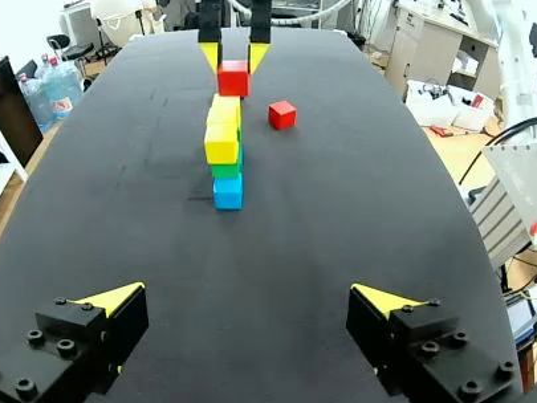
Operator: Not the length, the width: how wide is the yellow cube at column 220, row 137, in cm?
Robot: The yellow cube at column 220, row 137: about 3.3 centimeters.
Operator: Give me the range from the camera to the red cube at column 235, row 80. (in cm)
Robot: That's 27.4 centimeters.
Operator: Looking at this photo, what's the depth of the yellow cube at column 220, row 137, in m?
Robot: Its depth is about 0.276 meters.
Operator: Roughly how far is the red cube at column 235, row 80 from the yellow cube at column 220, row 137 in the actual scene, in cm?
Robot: Estimated: 6.2 centimeters.
